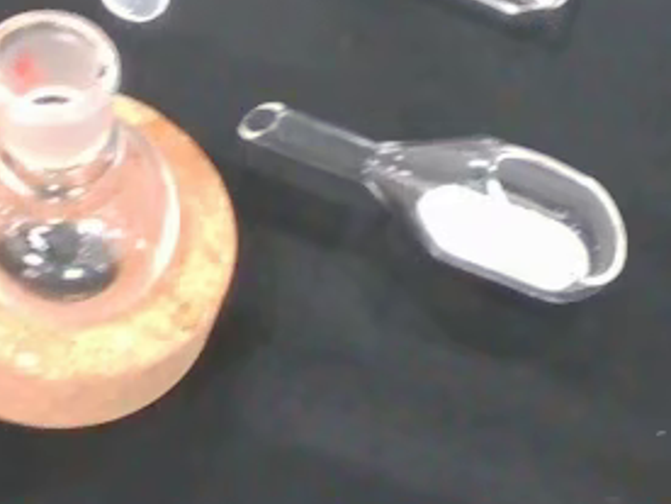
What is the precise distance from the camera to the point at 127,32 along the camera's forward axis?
40.5 cm

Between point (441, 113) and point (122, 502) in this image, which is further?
point (441, 113)

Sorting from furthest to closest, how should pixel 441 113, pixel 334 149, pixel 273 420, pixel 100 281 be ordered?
1. pixel 441 113
2. pixel 334 149
3. pixel 273 420
4. pixel 100 281

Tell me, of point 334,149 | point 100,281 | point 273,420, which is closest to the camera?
point 100,281

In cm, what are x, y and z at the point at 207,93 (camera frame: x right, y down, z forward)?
(-3.4, -4.3, 40.3)

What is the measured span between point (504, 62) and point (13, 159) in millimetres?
180

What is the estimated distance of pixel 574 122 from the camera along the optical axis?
1.420ft

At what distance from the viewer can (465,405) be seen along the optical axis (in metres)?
0.38

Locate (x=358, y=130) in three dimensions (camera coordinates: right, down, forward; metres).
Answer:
(0.006, -0.034, 0.410)

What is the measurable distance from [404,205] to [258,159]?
0.135 feet

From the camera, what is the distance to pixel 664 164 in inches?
17.12

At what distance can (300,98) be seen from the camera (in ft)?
1.35

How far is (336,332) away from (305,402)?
0.072 feet

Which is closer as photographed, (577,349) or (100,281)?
(100,281)

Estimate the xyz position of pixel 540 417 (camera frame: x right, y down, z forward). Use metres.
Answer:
(0.053, 0.043, 0.382)

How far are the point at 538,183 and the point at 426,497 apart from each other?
9.0 cm

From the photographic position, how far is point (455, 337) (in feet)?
1.27

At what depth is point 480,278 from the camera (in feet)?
1.30

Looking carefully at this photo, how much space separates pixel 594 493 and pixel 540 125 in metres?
0.11

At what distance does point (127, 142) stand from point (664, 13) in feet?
0.67

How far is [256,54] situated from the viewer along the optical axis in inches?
16.28

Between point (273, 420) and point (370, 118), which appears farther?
point (370, 118)

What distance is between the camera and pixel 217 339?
1.206ft
